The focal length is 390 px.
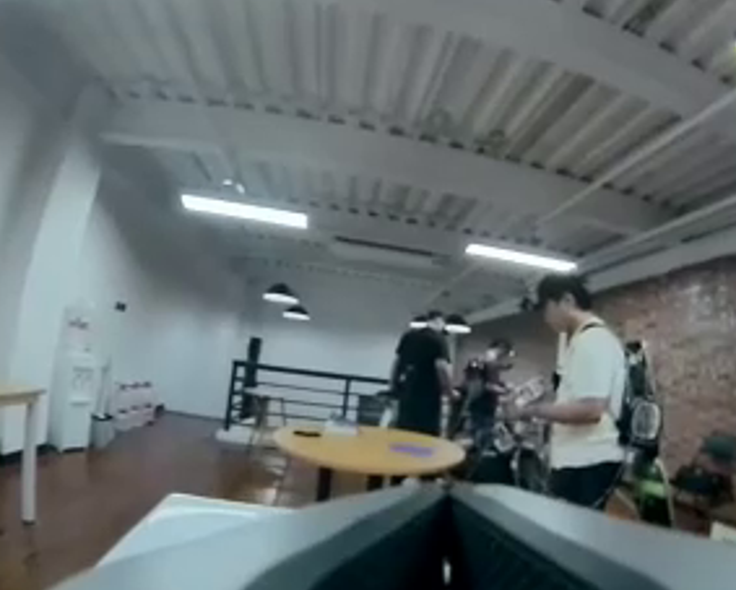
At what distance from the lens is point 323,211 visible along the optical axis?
4.526 meters

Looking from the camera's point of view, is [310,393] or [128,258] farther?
[310,393]

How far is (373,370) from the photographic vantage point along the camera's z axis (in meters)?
4.822

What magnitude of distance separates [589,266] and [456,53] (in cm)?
299.6

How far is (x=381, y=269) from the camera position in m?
4.968

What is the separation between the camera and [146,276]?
4.268 meters

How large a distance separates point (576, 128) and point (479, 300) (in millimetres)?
3161

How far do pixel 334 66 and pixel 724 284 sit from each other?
346.3 cm

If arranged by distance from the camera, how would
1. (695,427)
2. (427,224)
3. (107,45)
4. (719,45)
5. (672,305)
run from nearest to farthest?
1. (719,45)
2. (107,45)
3. (695,427)
4. (672,305)
5. (427,224)

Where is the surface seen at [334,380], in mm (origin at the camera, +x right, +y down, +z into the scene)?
(-421, 1038, 4710)

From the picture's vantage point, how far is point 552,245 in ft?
14.451

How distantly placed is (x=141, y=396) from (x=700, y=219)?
233.19 inches

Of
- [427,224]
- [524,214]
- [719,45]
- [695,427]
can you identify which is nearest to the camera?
[719,45]

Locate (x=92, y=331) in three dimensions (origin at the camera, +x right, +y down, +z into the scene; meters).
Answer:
(-2.445, 0.314, 3.180)

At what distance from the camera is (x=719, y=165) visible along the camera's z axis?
87.75 inches

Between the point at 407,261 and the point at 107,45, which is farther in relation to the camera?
the point at 407,261

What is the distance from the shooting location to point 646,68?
4.744ft

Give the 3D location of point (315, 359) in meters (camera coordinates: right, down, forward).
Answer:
(-0.665, 0.818, 4.934)

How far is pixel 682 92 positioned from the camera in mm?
1455

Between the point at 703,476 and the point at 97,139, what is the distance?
5.301 meters

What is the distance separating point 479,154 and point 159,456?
12.609ft

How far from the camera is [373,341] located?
4.884m
